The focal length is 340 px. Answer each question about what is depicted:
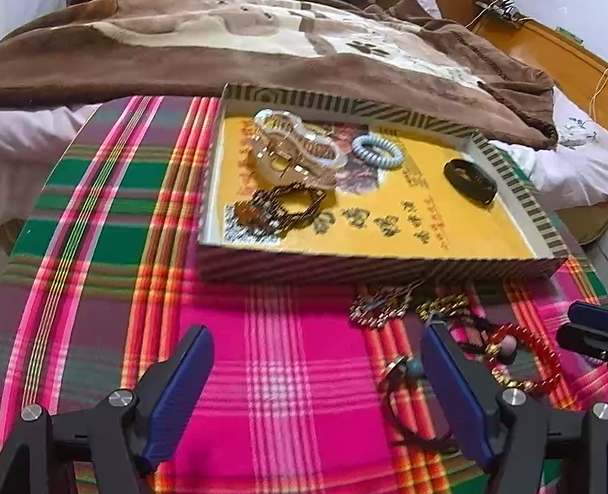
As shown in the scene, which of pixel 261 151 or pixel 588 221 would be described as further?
pixel 588 221

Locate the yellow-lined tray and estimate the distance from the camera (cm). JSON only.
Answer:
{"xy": [379, 264], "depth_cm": 20.8}

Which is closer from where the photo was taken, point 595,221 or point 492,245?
point 492,245

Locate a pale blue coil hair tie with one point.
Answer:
(376,152)

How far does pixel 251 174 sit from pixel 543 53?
1.846m

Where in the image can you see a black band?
[469, 180]

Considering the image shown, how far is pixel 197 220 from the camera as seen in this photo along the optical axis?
23.8 centimetres

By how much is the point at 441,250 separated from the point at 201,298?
0.192m

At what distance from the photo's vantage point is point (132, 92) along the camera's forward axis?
1.313ft

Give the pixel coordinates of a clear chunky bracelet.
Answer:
(292, 141)

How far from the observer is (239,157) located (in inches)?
11.54

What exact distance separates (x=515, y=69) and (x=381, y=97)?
0.957 metres

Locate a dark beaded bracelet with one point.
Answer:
(286, 203)

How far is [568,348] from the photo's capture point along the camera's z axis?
6.64 inches

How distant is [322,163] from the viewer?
25.4cm

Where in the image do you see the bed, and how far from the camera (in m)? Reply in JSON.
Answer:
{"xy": [213, 40], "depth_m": 0.621}

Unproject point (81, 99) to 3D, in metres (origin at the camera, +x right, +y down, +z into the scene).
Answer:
(-0.313, -0.202, 0.365)

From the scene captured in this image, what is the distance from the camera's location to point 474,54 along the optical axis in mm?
1172

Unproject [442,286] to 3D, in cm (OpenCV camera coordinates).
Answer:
(10.5, 3.1, 24.3)

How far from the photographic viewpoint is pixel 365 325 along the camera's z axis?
0.683 ft

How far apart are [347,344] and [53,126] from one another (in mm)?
439

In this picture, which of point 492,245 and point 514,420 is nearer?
point 514,420

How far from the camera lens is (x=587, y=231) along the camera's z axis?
2.531ft
